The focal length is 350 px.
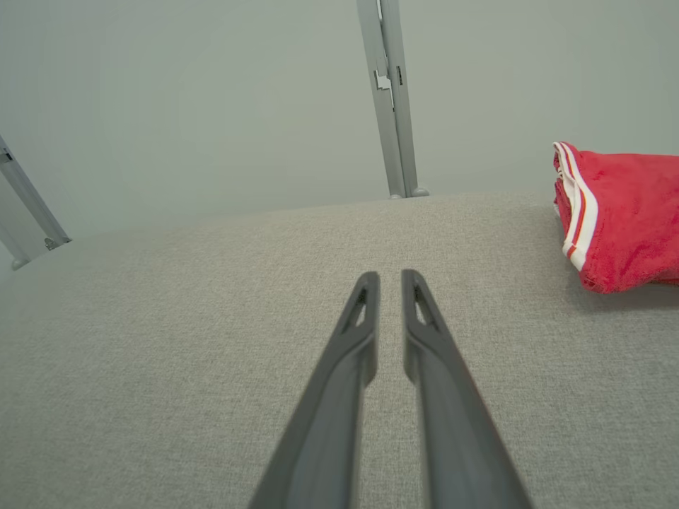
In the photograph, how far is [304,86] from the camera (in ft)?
2.320

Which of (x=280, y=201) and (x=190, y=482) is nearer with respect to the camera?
(x=190, y=482)

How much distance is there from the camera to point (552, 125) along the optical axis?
0.655 m

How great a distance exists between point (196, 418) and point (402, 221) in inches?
10.83

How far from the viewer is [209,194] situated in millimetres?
884

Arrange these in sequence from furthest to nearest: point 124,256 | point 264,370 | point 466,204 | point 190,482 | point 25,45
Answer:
point 25,45, point 124,256, point 466,204, point 264,370, point 190,482

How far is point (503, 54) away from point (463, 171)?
0.765 ft

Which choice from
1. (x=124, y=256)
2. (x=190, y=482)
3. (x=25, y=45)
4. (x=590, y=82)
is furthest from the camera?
(x=25, y=45)

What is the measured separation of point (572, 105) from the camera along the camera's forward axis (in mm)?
628

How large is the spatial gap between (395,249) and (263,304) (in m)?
0.136

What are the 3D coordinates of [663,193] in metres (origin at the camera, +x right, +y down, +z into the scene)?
(0.239, -0.045, 0.228)

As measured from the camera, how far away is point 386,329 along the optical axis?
252 millimetres

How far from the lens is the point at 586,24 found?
1.827ft

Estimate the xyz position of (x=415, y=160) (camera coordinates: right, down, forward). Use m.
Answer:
(0.167, -0.207, 0.752)

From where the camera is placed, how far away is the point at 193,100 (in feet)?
2.516

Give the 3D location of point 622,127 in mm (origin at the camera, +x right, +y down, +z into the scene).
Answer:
(563, -255, 627)

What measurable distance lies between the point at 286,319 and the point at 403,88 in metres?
0.568

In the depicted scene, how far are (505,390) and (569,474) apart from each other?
51 millimetres

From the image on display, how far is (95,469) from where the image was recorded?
0.235 meters

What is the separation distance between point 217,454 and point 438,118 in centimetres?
68.3

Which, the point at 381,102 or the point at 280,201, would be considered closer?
the point at 381,102

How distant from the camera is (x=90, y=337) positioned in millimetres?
353

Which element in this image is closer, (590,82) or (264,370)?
(264,370)
